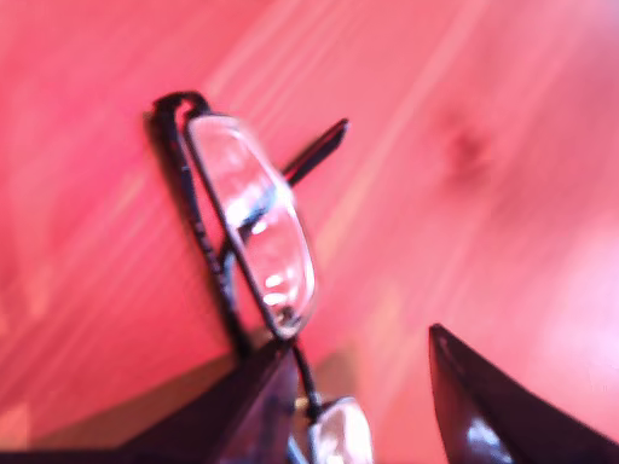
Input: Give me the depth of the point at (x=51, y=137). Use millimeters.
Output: Roughly 115 mm
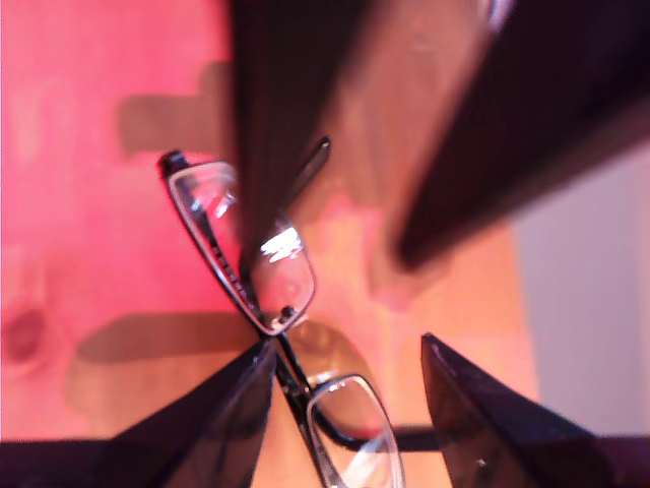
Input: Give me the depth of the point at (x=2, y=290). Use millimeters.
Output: Roughly 129 mm
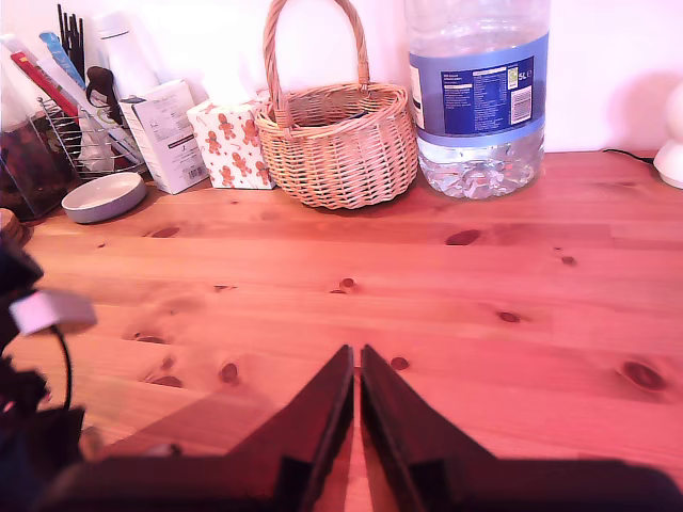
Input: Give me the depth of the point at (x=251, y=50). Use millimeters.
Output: Roughly 721 mm
